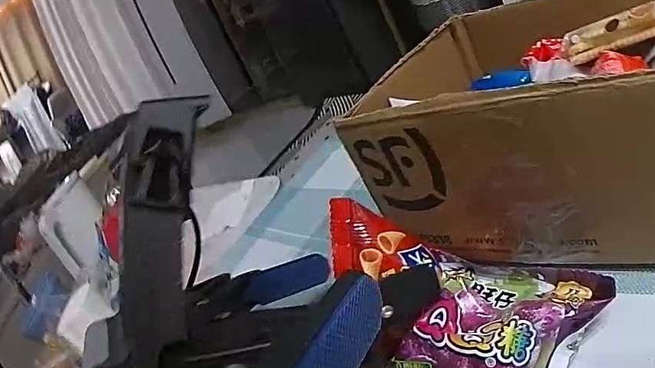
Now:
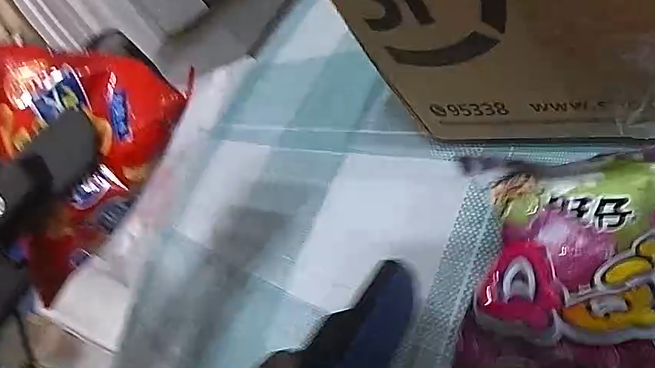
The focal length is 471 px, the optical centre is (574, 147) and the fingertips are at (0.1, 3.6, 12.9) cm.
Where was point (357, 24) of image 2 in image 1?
[368, 180]
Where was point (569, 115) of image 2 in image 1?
[484, 246]
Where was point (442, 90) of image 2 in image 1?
[414, 224]
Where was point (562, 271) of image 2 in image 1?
[464, 320]
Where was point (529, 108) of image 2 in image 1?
[462, 240]
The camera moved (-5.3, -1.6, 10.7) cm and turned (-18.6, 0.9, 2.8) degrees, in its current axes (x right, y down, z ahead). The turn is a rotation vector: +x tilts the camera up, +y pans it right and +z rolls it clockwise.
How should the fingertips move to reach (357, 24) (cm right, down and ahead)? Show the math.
In image 1: (368, 180)
Lens distortion: too large to triangulate
Depth ~ 13.8 cm
Right of the camera ~ -7.1 cm
Down from the camera ~ -4.0 cm
From the fingertips = (right, down, depth) - fingertips = (-7.1, -4.0, 13.8) - (0.1, 3.6, 12.9) = (-7.2, -7.6, 0.9) cm
Between the fingers? no
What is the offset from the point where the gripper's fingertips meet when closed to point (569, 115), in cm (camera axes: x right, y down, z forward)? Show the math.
In image 1: (484, 246)
Lens distortion: small
With the camera's turn undone = (484, 246) rotated by (18.6, -0.9, -2.8) degrees = (479, 96)
Parallax in x = 479 - 569 = -90 px
Pixels from centre = 479 - 574 = -95 px
Depth = (focal length * move right - pixels from centre * move ahead) / parallax = (471 * (-5.3) - (-95) * 10.7) / (-90) = (-2496.3 - (-1016.5)) / (-90) = -1479.8 / (-90) = 16.4 cm
Right of the camera = (x - centre x) * depth / focal length = (569 - 574) * 16.4 / 471 = -0.2 cm
Down from the camera = (y - centre y) * depth / focal length = (115 - 147) * 16.4 / 471 = -1.1 cm
From the fingertips = (right, down, depth) - fingertips = (-0.2, -1.1, 16.4) - (0.1, 3.6, 12.9) = (-0.3, -4.7, 3.5) cm
Between the fingers? no
